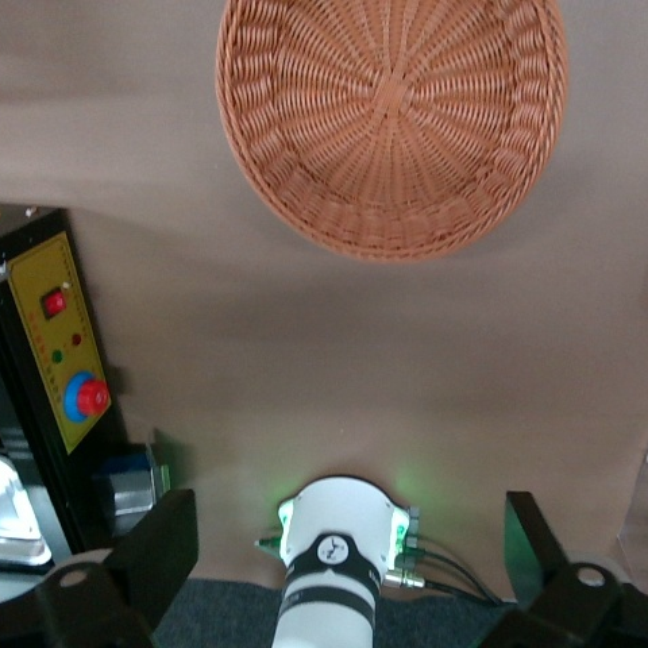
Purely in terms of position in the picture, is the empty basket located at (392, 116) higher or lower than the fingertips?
In the picture, the empty basket located at (392, 116) appears higher than the fingertips.
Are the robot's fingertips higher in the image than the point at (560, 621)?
Yes.
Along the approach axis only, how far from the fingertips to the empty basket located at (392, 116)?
Estimated 14.1 inches.
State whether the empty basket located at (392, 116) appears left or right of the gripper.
Right, as far as I can tell.
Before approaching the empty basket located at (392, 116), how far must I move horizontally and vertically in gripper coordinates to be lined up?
You'd move 0.5 inches to the right and 7.7 inches up.
